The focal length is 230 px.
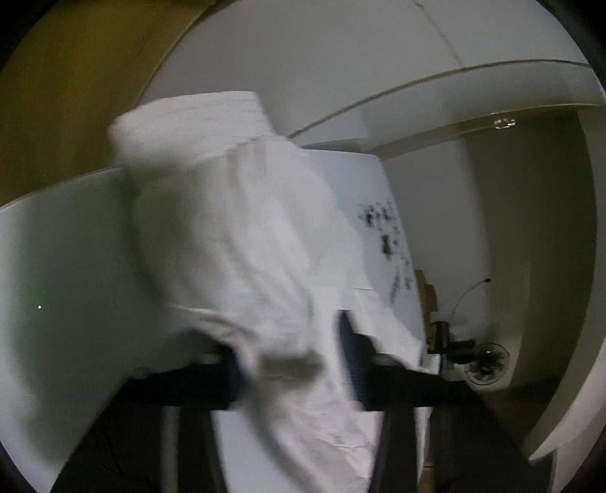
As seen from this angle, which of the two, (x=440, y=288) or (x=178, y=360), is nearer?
(x=178, y=360)

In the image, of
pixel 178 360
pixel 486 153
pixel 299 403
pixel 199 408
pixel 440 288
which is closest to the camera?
pixel 199 408

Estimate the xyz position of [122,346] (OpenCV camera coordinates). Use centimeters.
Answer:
(-7.1, 3.6, 7.0)

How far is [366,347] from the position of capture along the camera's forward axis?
8.0 centimetres

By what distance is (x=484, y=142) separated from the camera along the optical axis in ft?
3.967

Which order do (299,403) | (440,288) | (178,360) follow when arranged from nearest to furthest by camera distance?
(178,360)
(299,403)
(440,288)

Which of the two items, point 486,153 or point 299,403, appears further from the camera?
point 486,153

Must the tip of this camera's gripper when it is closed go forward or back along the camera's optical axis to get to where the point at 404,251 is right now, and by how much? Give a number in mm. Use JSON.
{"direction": "forward", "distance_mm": 367}

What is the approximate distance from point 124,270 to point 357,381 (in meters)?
0.099

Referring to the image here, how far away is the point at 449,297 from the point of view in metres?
1.707

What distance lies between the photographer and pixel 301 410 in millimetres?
110

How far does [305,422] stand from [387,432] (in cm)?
8.3

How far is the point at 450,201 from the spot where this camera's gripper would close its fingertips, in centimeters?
185.8

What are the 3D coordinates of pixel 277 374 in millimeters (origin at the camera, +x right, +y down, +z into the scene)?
(-11, 59, 107)

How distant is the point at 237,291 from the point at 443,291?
208.4 centimetres

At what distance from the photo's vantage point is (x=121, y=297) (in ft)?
0.243

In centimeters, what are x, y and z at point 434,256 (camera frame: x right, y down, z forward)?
(111.2, -0.4, 168.1)

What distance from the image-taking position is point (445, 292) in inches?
67.44

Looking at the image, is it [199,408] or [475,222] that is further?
[475,222]

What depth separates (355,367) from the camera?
0.243 feet

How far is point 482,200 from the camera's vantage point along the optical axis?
1360mm

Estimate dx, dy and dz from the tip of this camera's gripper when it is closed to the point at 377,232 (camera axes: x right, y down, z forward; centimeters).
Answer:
(12.2, -7.3, 21.3)

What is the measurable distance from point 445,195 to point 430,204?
0.481ft

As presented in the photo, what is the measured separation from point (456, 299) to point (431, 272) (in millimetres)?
357

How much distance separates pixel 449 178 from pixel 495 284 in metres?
0.986

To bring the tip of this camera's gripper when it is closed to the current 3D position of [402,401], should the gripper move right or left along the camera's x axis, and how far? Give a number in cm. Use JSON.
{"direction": "right", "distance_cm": 3.1}

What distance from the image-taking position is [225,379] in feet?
0.212
